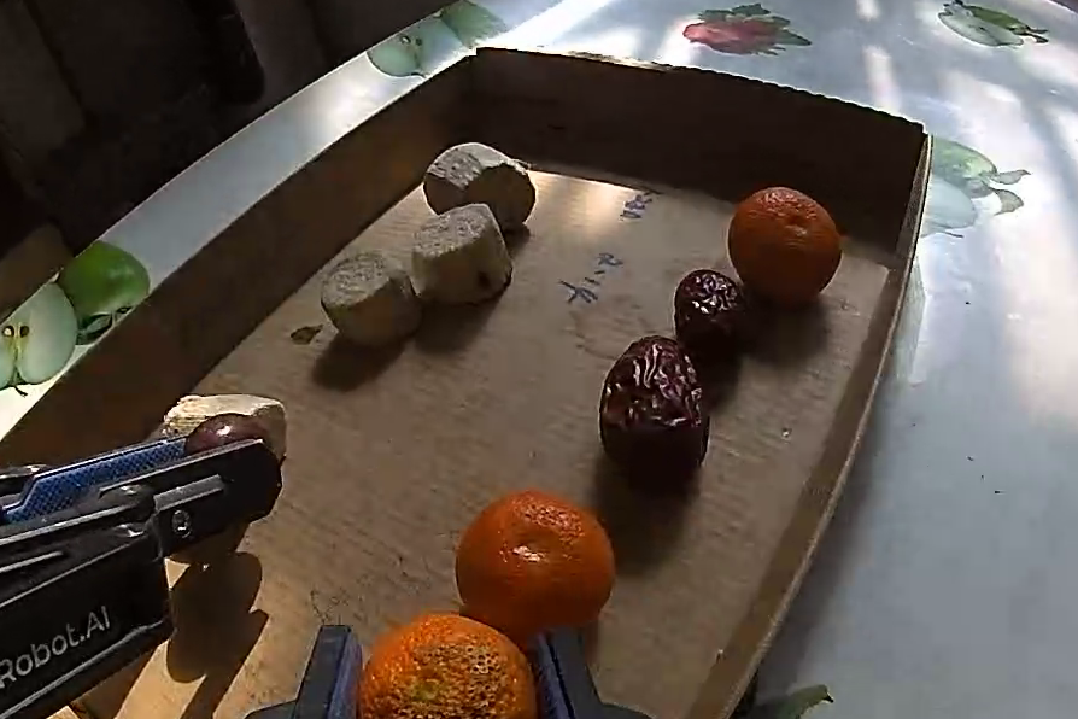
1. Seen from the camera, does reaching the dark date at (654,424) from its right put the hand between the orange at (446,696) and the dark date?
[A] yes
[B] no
B
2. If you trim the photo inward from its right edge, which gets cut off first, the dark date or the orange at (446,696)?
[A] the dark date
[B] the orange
A
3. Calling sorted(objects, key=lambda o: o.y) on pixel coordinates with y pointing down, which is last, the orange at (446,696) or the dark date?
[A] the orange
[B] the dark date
A
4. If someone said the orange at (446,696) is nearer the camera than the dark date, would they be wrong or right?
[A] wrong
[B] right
B
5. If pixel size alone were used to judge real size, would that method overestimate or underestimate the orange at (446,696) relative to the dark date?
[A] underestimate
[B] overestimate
B
